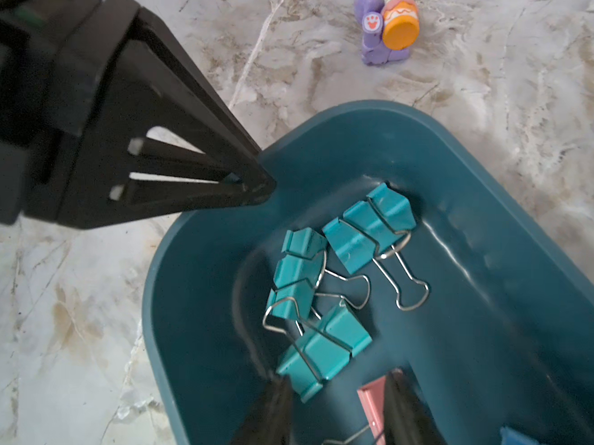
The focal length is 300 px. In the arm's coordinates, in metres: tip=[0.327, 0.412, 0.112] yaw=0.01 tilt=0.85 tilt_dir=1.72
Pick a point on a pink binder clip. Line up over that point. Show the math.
Pink binder clip: pixel (372, 396)
Spot straight below the gripper: (362, 368)
Gap right in the image ≈ 0.006 m
Gap up in the image ≈ -0.011 m
Image right, in the arm's axes = (cos(yaw), sin(yaw)) = (cos(0.01), sin(0.01)) = (1.000, 0.010)
Image up, in the arm's axes = (-sin(yaw), cos(yaw)) = (-0.010, 1.000)
Move = gap right × image right + gap up × image up = 0.006 × (1.000, 0.010) + (-0.011) × (-0.010, 1.000) = (0.006, -0.011) m
Goal = tip + move = (0.327, 0.412) + (0.006, -0.011) = (0.333, 0.401) m
Length of the move = √(0.006² + (-0.011)²) = 0.013 m
Lined up before the move (within 0.02 m)? 0.013 < 0.02, so yes
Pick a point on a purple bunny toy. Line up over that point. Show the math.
Purple bunny toy: pixel (383, 22)
Spot straight below the gripper: (362, 368)
Gap right in the image ≈ 0.023 m
Gap up in the image ≈ 0.204 m
Image right, in the arm's axes = (cos(yaw), sin(yaw)) = (cos(0.01), sin(0.01)) = (1.000, 0.010)
Image up, in the arm's axes = (-sin(yaw), cos(yaw)) = (-0.010, 1.000)
Move = gap right × image right + gap up × image up = 0.023 × (1.000, 0.010) + 0.204 × (-0.010, 1.000) = (0.021, 0.204) m
Goal = tip + move = (0.327, 0.412) + (0.021, 0.204) = (0.348, 0.616) m
Length of the move = √(0.021² + 0.204²) = 0.205 m
Lined up before the move (within 0.02 m)? 0.205 ≥ 0.02, so no
